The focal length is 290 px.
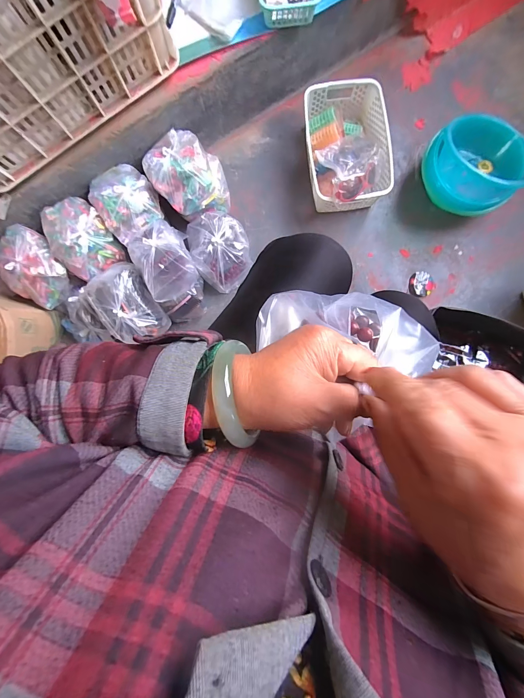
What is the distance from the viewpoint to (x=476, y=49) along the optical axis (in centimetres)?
84.0

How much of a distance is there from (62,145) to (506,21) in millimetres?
1272

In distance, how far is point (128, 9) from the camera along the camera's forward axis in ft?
1.48

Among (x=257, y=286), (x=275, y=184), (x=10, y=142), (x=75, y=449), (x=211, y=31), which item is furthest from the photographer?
(x=275, y=184)

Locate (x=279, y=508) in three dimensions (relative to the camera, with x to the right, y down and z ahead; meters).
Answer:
(0.011, 0.099, 0.180)

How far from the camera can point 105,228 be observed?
26.25 inches

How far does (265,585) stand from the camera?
5.98 inches

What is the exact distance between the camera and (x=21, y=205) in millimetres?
648

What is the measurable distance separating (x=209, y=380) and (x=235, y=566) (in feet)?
0.32

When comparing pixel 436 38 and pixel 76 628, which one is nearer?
pixel 76 628

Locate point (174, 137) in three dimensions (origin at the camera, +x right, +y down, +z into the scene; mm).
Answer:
(-190, -459, 632)

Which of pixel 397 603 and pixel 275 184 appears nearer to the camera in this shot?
pixel 397 603

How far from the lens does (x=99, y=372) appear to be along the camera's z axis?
20.5cm

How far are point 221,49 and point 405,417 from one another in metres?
0.86

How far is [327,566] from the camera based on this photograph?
0.17m

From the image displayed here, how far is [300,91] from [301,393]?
96.3cm

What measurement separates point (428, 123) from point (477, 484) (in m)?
1.07

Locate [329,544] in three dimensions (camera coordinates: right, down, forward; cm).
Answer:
(4.2, 12.2, 18.1)

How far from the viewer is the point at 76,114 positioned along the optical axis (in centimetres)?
57.3

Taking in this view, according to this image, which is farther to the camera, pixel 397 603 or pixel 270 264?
pixel 270 264

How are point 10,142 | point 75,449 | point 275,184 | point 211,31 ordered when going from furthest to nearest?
point 275,184 > point 211,31 > point 10,142 > point 75,449

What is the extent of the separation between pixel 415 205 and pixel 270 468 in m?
0.88

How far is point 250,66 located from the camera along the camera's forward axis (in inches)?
26.36
